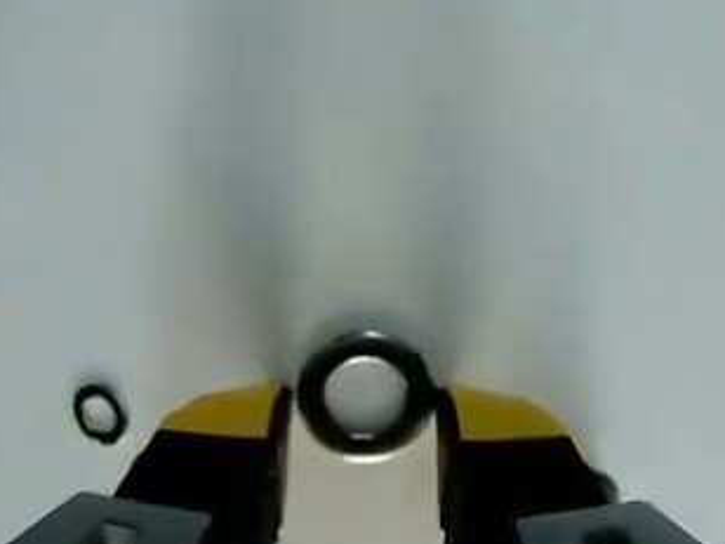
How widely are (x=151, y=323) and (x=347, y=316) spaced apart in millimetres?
54

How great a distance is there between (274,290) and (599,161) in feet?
0.323

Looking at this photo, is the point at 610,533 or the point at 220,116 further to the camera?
the point at 220,116

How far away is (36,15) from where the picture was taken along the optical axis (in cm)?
13.0

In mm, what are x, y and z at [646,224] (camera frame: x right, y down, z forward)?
(84, -10, 131)

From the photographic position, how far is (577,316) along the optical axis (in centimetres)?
13.1

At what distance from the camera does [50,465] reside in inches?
5.10

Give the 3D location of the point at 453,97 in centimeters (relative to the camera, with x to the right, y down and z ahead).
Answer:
(2.6, -4.8, 13.1)

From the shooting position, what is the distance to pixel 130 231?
13.0cm

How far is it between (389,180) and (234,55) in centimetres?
5.8

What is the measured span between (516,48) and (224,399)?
0.122m

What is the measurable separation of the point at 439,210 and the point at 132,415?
0.104 meters

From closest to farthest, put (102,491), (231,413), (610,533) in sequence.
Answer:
(610,533)
(231,413)
(102,491)

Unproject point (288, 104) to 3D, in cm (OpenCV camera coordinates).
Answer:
(-2.0, -4.6, 13.1)

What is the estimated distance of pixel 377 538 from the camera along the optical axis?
0.130 metres

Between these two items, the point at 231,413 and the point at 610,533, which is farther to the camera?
the point at 231,413

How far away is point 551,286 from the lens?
131 millimetres

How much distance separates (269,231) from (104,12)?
0.093 metres

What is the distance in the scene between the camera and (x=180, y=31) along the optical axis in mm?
130

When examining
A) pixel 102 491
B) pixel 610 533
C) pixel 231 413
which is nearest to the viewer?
pixel 610 533

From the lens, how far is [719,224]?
0.431ft

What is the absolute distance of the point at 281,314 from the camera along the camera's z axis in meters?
0.130

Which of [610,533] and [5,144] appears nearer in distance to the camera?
[610,533]
